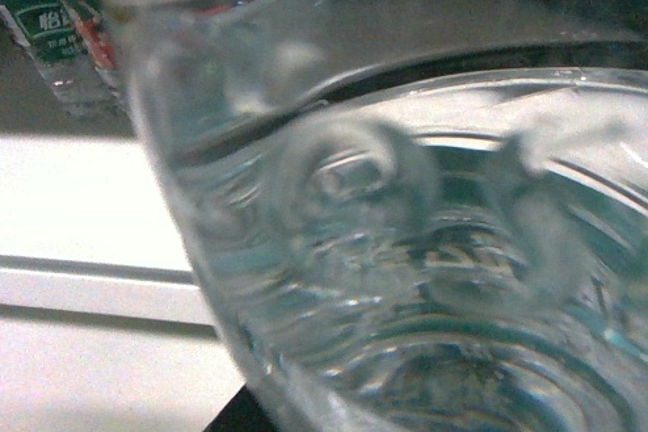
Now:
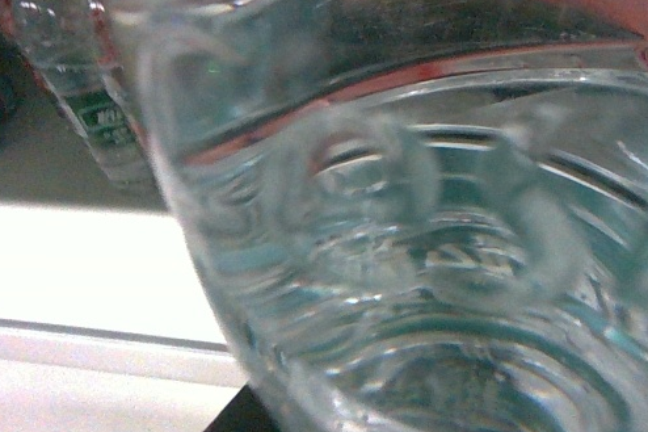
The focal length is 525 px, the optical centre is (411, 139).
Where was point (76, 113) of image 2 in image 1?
[14, 15]
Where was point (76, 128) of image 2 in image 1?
[15, 34]
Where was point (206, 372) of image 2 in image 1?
[172, 304]
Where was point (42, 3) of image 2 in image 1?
out of view
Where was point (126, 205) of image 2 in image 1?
[84, 134]
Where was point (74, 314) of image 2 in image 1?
[18, 247]
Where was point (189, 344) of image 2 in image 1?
[151, 273]
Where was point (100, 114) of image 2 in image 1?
[42, 18]
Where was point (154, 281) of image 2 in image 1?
[112, 209]
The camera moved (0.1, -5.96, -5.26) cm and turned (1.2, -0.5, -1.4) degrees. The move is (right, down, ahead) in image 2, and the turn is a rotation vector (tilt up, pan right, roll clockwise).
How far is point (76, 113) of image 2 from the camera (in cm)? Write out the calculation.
Same point in image 1: (14, 15)
Lens distortion: small
Without the rotation = (14, 15) rotated by (-1.2, 0.5, 1.4) degrees = (26, 18)
Shift in y = 18 - 113 = -95 px
Pixels from centre = 18 - 139 = -121 px
Depth = (focal length * move down - pixels from centre * move ahead) / shift = (525 * (-5.96) - (-121) * (-5.26)) / (-95) = (-3129 - 636.46) / (-95) = -3765.46 / (-95) = 39.6 cm
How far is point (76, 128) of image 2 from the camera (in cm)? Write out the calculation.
Same point in image 1: (15, 34)
Lens distortion: small
Without the rotation = (15, 34) rotated by (-1.2, 0.5, 1.4) degrees = (26, 37)
Shift in y = 37 - 128 = -91 px
Pixels from centre = 37 - 139 = -102 px
Depth = (focal length * move down - pixels from centre * move ahead) / shift = (525 * (-5.96) - (-102) * (-5.26)) / (-91) = (-3129 - 536.52) / (-91) = -3665.52 / (-91) = 40.3 cm
